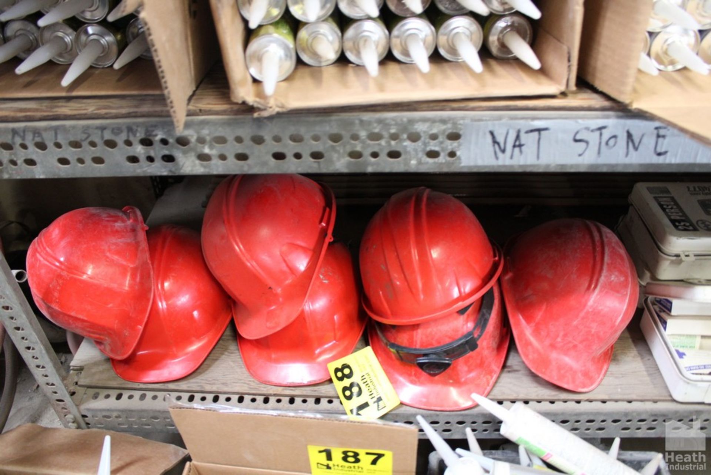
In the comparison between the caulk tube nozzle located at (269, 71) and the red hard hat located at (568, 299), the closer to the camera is the caulk tube nozzle.
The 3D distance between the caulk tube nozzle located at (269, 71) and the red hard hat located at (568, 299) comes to 22 inches.
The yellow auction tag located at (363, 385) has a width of 3 inches.
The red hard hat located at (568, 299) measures 8 inches across.
